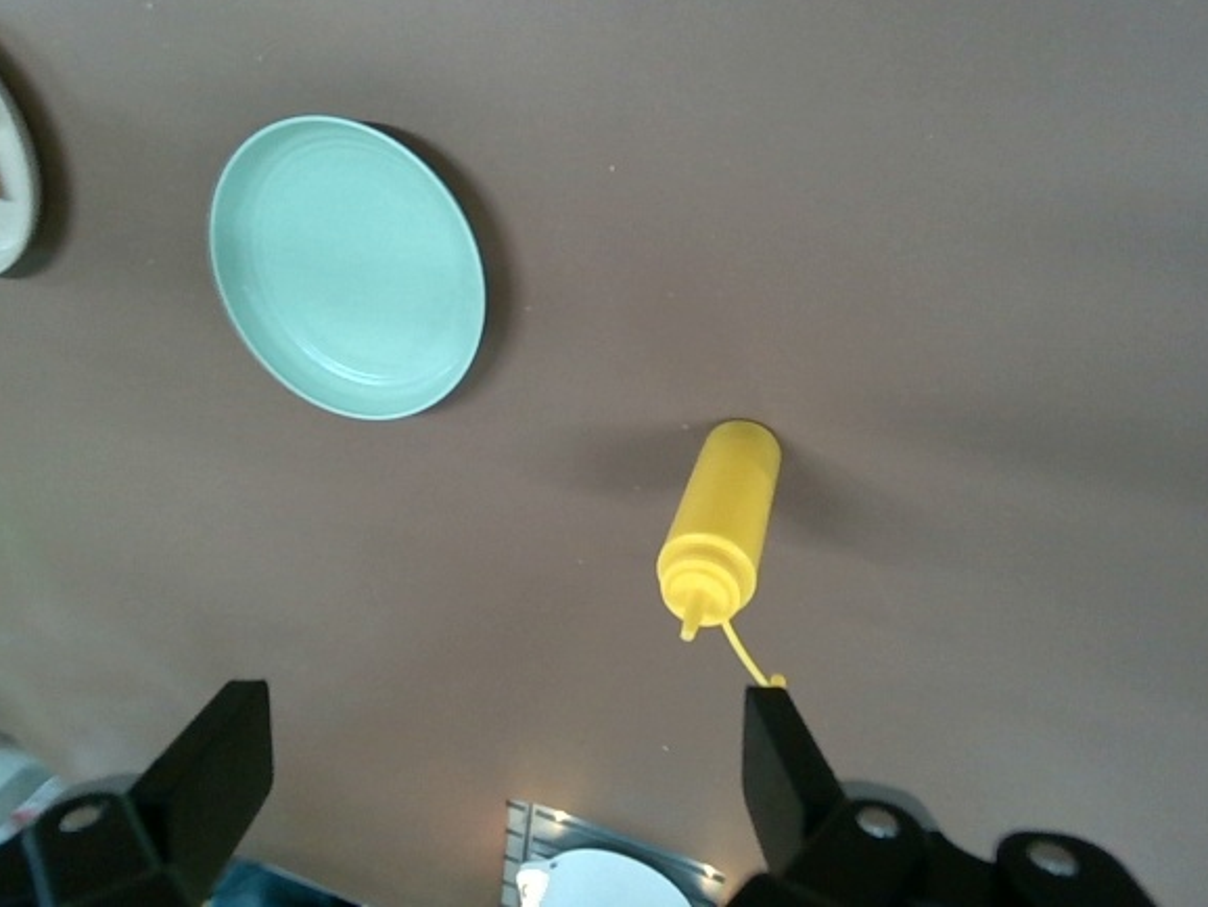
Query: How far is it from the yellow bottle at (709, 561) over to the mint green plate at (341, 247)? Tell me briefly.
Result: It's about 32 cm.
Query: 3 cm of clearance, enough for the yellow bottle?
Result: Nope
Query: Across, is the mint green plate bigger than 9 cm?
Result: Yep
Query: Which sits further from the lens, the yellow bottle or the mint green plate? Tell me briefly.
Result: I'd go with the mint green plate.
